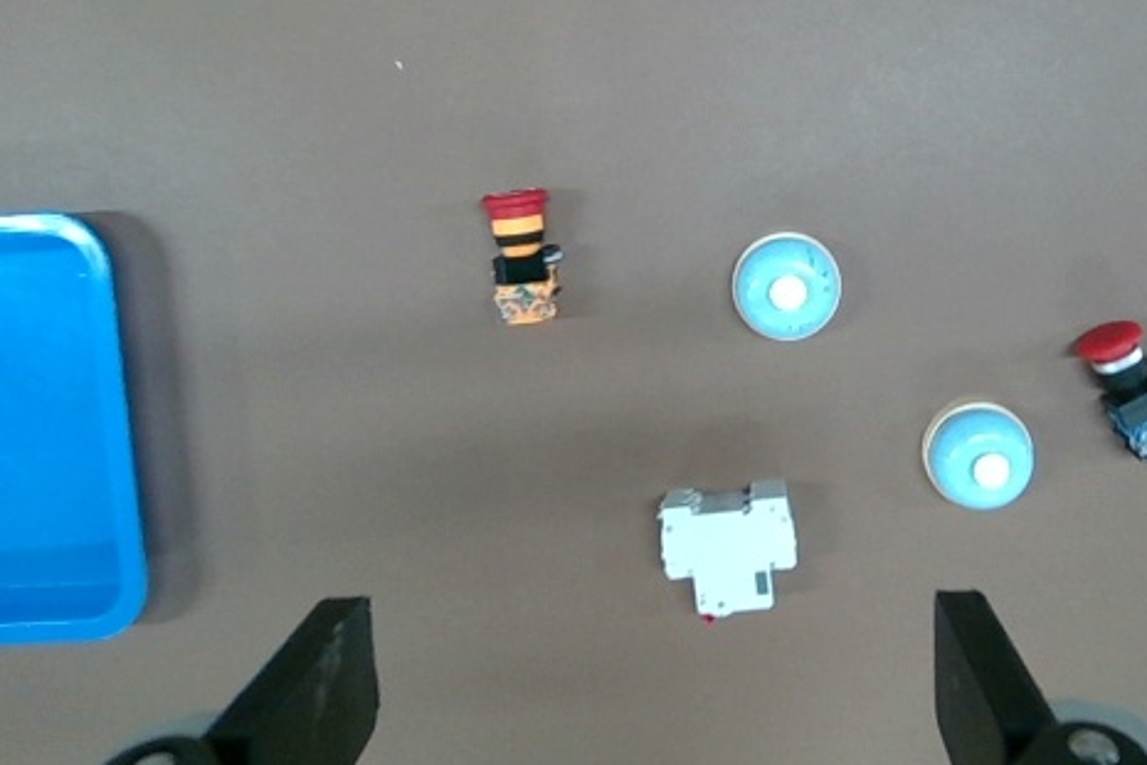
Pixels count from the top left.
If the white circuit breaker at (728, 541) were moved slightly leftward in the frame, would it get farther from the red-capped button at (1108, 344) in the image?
yes
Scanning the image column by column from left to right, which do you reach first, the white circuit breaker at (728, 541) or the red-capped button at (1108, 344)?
the white circuit breaker
